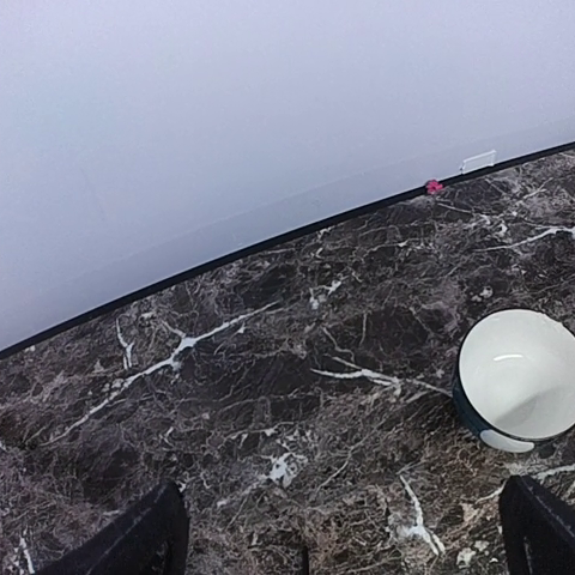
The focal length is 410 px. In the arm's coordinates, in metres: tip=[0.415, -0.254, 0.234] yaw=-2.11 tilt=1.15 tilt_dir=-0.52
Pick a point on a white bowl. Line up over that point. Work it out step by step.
White bowl: at (526, 379)
Spot straight below the gripper: (356, 562)
Gap right in the image ≈ 0.150 m
Gap up in the image ≈ 0.135 m
Image right, in the arm's axes = (cos(yaw), sin(yaw)) = (cos(-2.11), sin(-2.11)) = (-0.513, -0.858)
Image up, in the arm's axes = (-sin(yaw), cos(yaw)) = (0.858, -0.513)
Move = gap right × image right + gap up × image up = 0.150 × (-0.513, -0.858) + 0.135 × (0.858, -0.513) = (0.039, -0.198) m
New position = tip + move = (0.415, -0.254) + (0.039, -0.198) = (0.454, -0.452) m
Length of the move = √(0.039² + (-0.198)²) = 0.202 m
Lined up before the move (within 0.02 m)? 0.202 ≥ 0.02, so no
